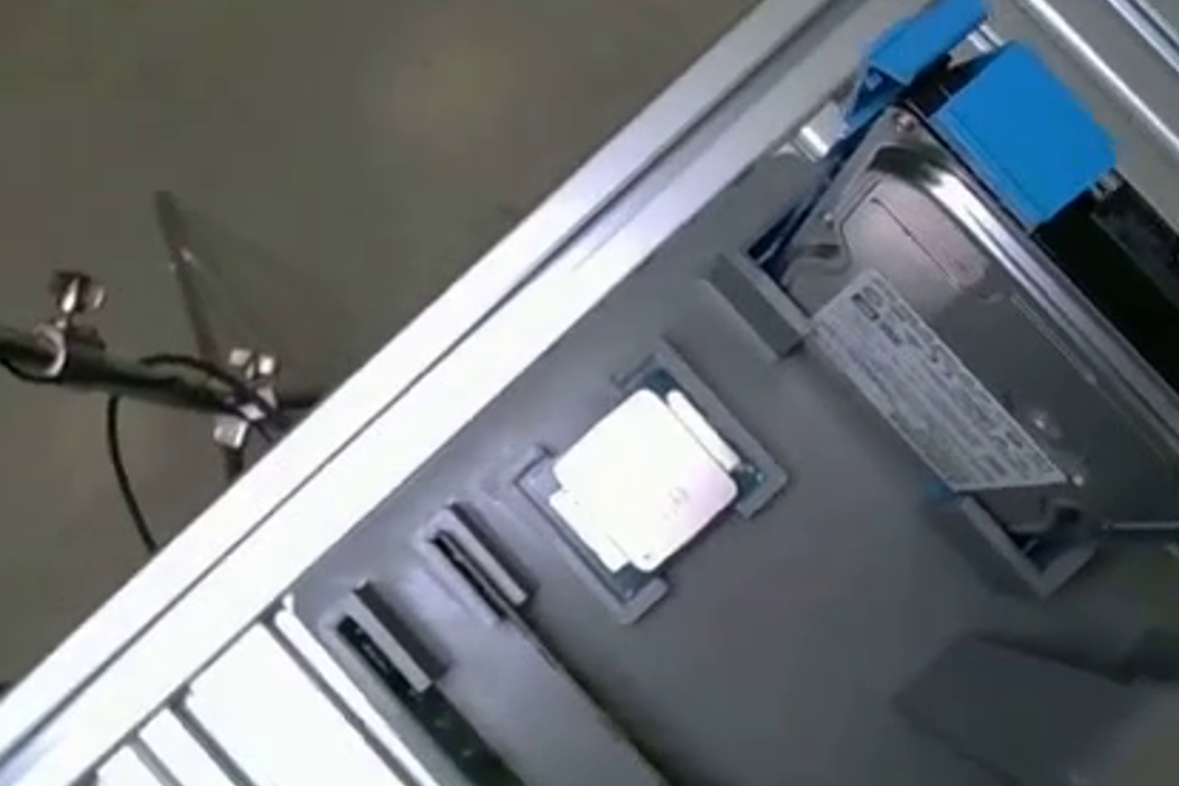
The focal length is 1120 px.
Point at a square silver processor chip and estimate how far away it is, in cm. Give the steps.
Pixel: (645, 479)
Edge pixels: (580, 540), (709, 424)
Apparent size = √((709 - 580)² + (540 - 424)²) = 173 px
Physical size ≈ 5.0 cm
Depth = focal length × physical size / apparent size = 1120 × 5.0 / 173 = 32.4 cm
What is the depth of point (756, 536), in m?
0.332
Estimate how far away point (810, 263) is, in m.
0.273
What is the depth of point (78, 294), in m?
0.540
